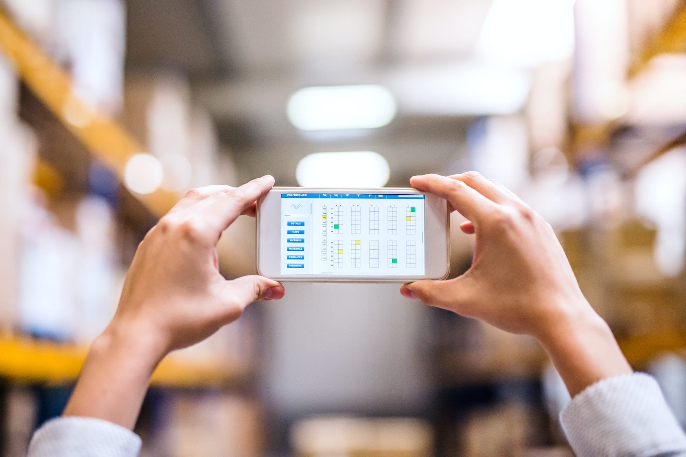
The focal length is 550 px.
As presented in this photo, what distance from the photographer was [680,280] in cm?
151

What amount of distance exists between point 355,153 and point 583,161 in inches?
78.3

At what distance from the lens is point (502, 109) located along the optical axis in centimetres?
312

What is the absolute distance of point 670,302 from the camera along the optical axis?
1.63 meters

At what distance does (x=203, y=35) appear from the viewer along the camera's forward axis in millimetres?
2426

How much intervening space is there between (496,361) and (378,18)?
4.93 ft

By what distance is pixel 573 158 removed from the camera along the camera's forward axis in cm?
178

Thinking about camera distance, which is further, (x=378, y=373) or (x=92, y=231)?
(x=378, y=373)

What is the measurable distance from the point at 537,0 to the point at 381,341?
2616mm

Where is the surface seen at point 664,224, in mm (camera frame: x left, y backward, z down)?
(-1119, -1905, -13)

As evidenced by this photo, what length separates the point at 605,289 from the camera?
5.49 feet

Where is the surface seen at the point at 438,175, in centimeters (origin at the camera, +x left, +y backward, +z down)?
(-12, -69, -7)

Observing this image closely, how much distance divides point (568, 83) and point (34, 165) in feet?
5.31

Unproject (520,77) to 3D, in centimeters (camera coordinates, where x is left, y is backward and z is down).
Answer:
(-90, -277, -76)

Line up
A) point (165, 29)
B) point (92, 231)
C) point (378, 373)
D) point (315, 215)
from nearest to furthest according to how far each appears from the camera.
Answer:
point (315, 215)
point (92, 231)
point (165, 29)
point (378, 373)

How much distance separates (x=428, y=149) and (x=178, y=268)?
3338 millimetres

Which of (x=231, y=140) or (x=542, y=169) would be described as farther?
(x=231, y=140)

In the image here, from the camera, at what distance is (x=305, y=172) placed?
396 cm

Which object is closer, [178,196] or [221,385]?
[178,196]

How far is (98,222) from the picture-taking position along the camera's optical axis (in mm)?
1552

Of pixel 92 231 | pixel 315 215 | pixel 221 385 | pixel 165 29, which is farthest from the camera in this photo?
pixel 221 385

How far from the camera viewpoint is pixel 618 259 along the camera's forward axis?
1.72 meters

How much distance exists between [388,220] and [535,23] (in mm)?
1741
